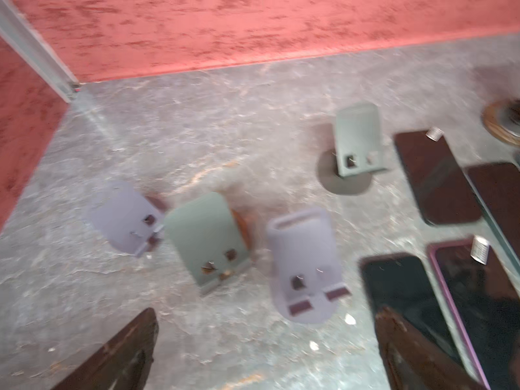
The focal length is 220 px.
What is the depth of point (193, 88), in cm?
46.5
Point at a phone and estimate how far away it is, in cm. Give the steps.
Pixel: (440, 187)
Edge pixels: (419, 131), (455, 223)
Size in the image = sqrt((455 - 419)^2 + (223 - 131)^2) = 99 px
Physical size ≈ 14.3 cm
Depth = focal length * physical size / size in the image = 220 * 14.3 / 99 = 31.8 cm
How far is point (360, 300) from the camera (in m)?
0.255
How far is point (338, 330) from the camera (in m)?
0.243
